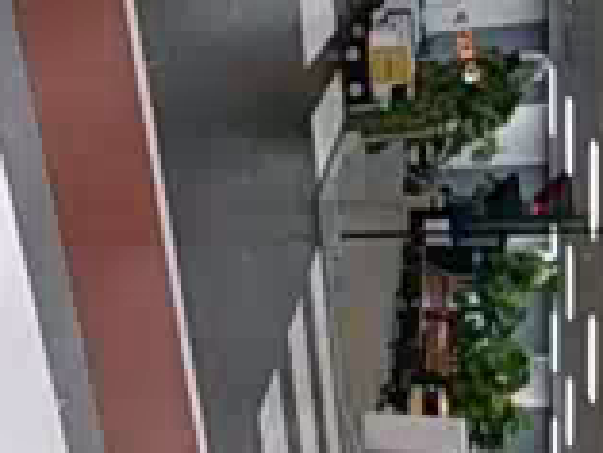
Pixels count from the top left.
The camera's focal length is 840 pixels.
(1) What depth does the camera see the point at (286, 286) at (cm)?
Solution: 557 centimetres
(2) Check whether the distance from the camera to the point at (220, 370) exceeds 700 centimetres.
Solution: No
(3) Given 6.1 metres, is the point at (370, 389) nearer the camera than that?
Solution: No
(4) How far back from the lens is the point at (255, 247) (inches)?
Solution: 190 inches
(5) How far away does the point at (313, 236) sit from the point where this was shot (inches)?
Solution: 260 inches
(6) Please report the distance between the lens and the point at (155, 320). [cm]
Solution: 313 centimetres
